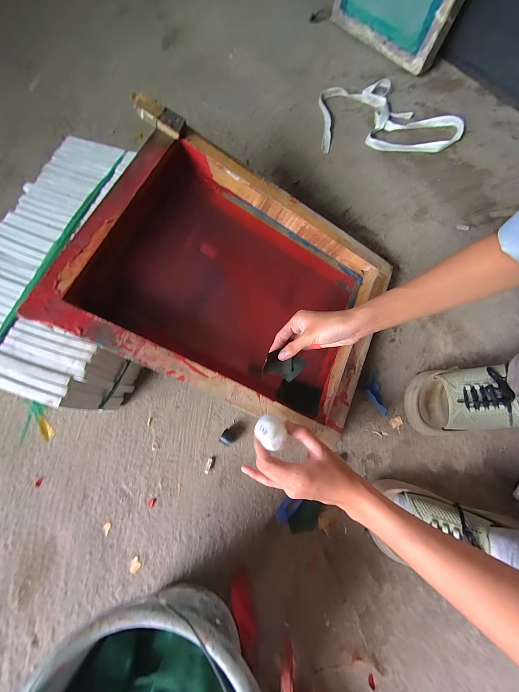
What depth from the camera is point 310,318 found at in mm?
341

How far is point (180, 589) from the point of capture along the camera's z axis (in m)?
0.343

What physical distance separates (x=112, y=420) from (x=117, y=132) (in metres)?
0.708

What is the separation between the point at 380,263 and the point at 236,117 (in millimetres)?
580

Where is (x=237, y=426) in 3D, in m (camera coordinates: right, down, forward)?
(-0.038, 0.139, 0.438)

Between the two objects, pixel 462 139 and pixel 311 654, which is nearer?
pixel 311 654

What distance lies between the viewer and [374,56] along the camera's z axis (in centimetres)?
73.7

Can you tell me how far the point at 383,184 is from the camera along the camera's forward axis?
0.591 meters

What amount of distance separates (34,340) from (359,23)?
49.06 inches

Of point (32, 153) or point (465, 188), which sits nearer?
point (465, 188)

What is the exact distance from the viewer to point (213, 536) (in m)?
0.392

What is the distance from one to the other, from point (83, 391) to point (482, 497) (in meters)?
0.629

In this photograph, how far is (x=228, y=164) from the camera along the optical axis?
408 millimetres

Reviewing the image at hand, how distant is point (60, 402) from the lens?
12.82 inches

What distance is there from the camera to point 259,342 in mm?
418

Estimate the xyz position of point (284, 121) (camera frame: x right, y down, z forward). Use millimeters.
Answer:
(67, -598, 681)

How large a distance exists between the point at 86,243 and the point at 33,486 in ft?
1.318

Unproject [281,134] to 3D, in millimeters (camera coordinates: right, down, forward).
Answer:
(56, -538, 651)

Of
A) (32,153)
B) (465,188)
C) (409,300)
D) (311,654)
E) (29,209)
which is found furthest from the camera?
(32,153)

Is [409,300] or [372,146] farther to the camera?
[372,146]

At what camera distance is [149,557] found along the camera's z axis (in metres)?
0.388

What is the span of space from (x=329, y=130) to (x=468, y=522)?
83.7 centimetres

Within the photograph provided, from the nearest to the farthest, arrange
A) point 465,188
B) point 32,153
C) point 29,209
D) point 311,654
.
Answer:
point 311,654
point 29,209
point 465,188
point 32,153
